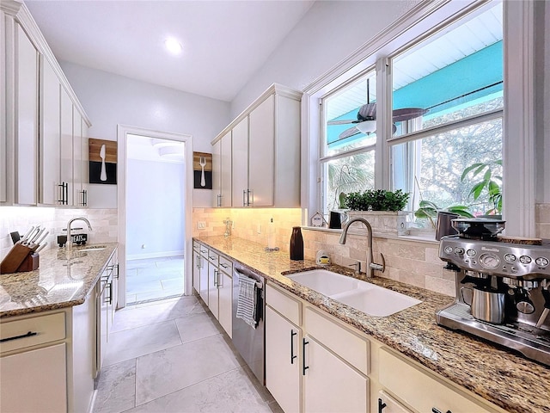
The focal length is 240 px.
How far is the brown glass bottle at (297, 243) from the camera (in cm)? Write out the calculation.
Endpoints: (296, 226), (296, 261)
Actual span ≈ 30.1 cm
Span in the image = 261 − 226 = 35 px
Distance = focal length × actual span / span in the image = 240 × 30.1 / 35 = 206.4 cm
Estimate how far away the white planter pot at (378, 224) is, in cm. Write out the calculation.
Endpoints: (348, 218), (407, 218)
Actual span ≈ 36.9 cm
Span in the image = 407 − 348 = 59 px
Distance = focal length × actual span / span in the image = 240 × 36.9 / 59 = 150.1 cm
